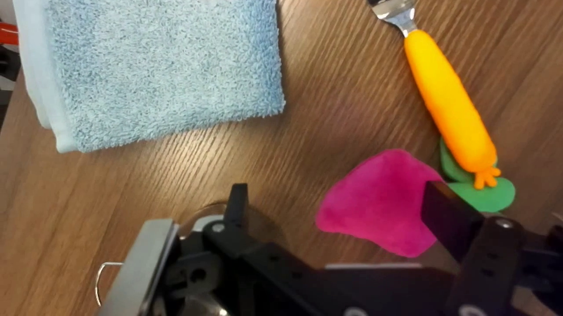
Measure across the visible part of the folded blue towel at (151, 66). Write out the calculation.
Actual size: about 16.3 cm
Edges: (25, 78), (279, 55)
Apparent size = sqrt((279 - 25)^2 + (78 - 55)^2) = 255 px
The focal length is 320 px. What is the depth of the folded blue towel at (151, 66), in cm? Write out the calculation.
Distance = focal length * actual size / apparent size = 320 * 16.3 / 255 = 20.5 cm
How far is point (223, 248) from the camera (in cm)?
10.0
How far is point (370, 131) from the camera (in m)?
0.21
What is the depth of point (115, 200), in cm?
24.1
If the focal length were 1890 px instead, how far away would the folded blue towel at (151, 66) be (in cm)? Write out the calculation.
Distance = focal length * actual size / apparent size = 1890 * 16.3 / 255 = 120.8 cm
